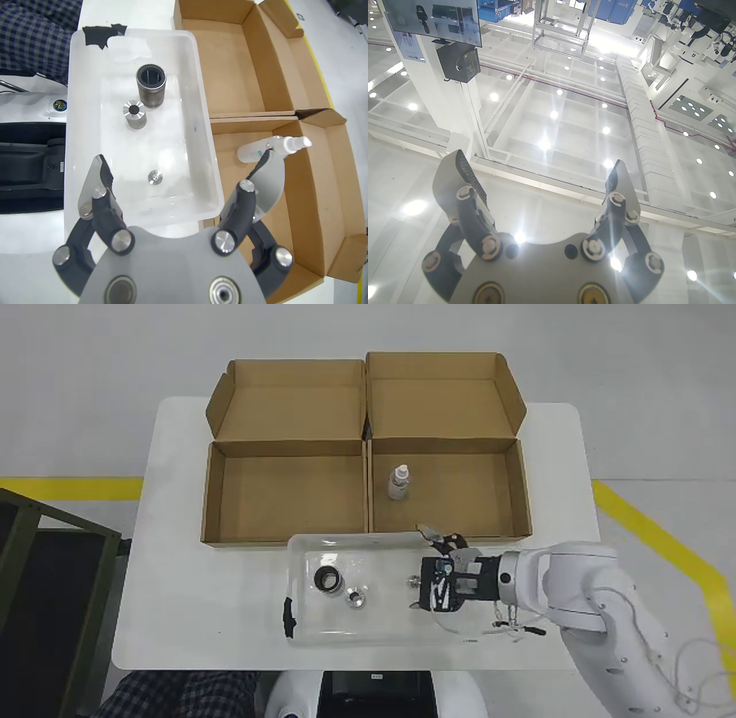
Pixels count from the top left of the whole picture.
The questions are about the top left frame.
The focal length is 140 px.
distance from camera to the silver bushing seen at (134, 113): 9 in
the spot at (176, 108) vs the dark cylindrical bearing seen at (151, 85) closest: the dark cylindrical bearing seen at (151, 85)
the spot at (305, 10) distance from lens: 60 in
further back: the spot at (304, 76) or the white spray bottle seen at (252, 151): the spot at (304, 76)
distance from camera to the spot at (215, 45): 14 in
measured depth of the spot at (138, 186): 10 in
